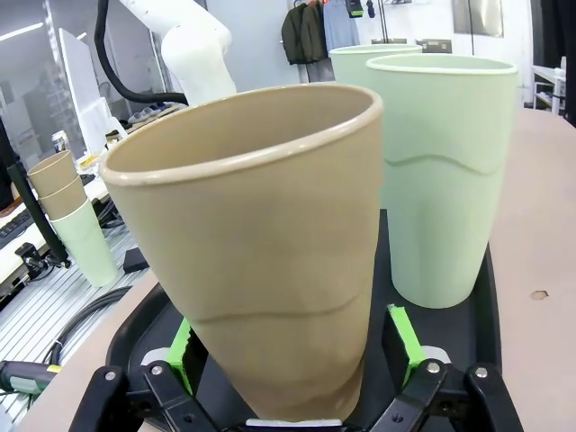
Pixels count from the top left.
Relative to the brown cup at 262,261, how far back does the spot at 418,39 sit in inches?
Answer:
118.6 inches
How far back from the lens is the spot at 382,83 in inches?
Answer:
5.7 inches
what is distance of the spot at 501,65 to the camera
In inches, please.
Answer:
5.7 inches
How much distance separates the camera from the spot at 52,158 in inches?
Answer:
18.2 inches
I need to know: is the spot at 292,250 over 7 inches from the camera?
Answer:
No
